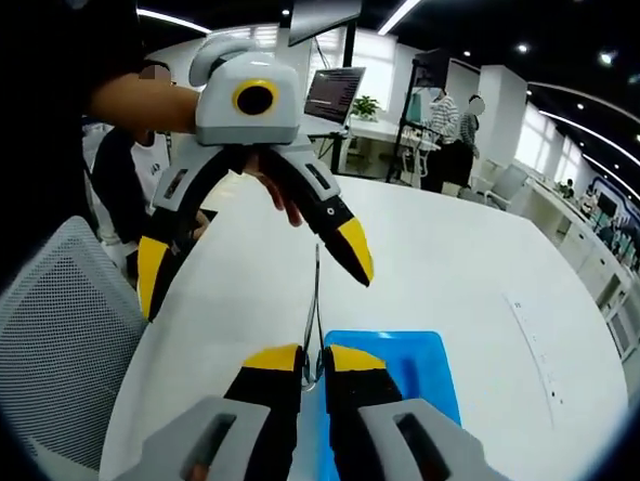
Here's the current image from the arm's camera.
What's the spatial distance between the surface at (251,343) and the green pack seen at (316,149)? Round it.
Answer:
I don't see a green pack.
